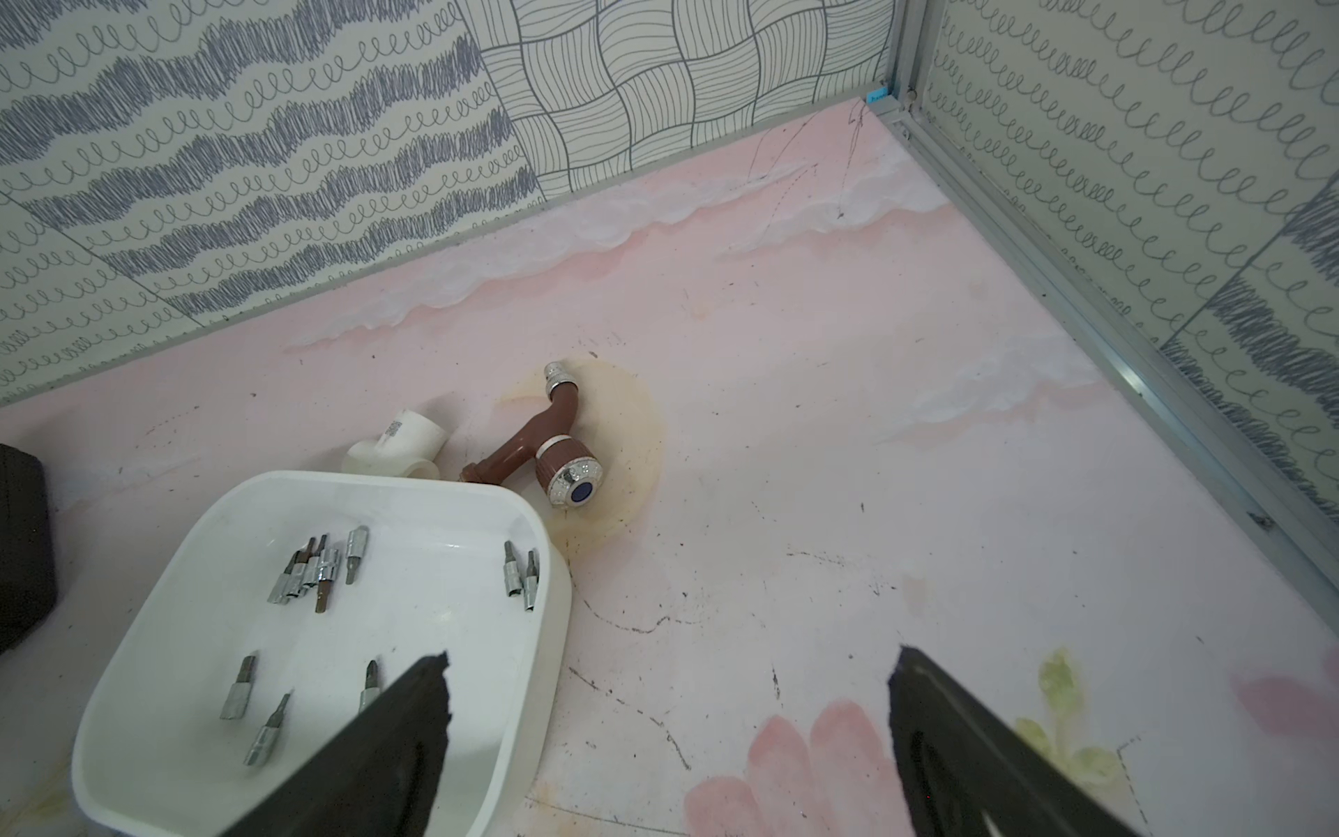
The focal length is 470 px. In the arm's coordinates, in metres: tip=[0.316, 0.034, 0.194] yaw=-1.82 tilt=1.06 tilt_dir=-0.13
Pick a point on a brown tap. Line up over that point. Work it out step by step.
Brown tap: pixel (569, 472)
Where the gripper would land: (734, 716)
Offset right in the image ≈ -0.090 m
Offset up in the image ≈ 0.117 m
Image right, in the arm's axes = (cos(yaw), sin(yaw)) = (cos(-1.82), sin(-1.82)) = (-0.247, -0.969)
Image up, in the arm's axes = (-sin(yaw), cos(yaw)) = (0.969, -0.247)
Move = offset right · image right + offset up · image up = -0.090 · (-0.247, -0.969) + 0.117 · (0.969, -0.247) = (0.136, 0.058) m
Goal = tip + move = (0.316, 0.034) + (0.136, 0.058) = (0.452, 0.092) m
Length of the move = √(0.136² + 0.058²) = 0.148 m
Lined up before moving (within 0.02 m)? 0.148 ≥ 0.02, so no
